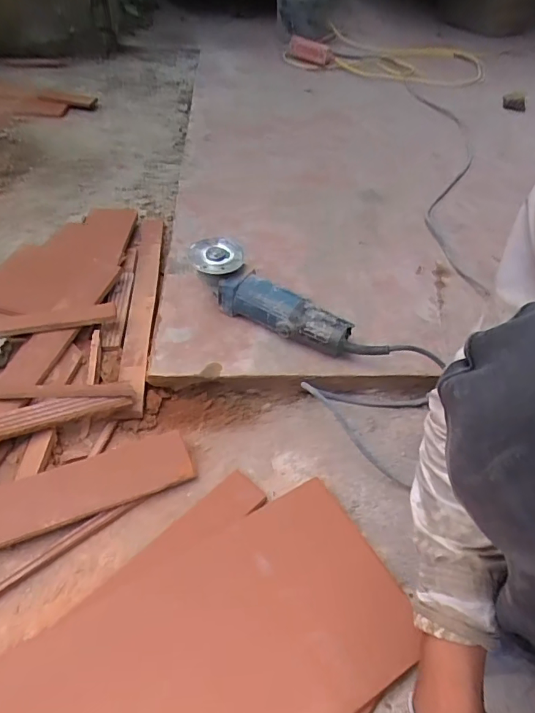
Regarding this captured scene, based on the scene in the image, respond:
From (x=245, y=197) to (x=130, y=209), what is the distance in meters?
0.245

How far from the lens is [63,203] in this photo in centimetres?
103.0

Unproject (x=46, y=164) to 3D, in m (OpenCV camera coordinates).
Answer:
(-0.510, -0.444, 1.123)

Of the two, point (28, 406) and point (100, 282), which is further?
point (100, 282)

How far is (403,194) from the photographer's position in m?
1.018

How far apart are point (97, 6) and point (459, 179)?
107.4 cm

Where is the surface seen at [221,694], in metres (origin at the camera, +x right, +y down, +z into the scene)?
(-0.044, 0.327, 0.469)

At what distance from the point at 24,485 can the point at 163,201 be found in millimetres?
690

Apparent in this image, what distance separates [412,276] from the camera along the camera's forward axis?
0.861 m

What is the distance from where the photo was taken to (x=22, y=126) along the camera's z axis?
4.045 ft

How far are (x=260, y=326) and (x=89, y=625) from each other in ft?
1.435

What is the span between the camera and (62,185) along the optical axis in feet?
3.546

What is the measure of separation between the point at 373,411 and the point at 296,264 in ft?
1.025

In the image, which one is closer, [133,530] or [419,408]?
[133,530]

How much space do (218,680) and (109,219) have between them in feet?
2.687

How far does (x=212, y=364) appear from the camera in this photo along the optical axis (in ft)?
2.273

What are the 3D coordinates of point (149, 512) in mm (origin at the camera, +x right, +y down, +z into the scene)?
(-145, 191, 596)

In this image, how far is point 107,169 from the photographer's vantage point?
45.20 inches

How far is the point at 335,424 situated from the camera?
685 mm

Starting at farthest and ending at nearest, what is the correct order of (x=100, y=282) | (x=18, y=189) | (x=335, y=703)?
(x=18, y=189) > (x=100, y=282) > (x=335, y=703)

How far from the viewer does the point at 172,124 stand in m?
1.300

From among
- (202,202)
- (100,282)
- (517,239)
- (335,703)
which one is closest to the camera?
(517,239)

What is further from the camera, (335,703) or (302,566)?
(302,566)
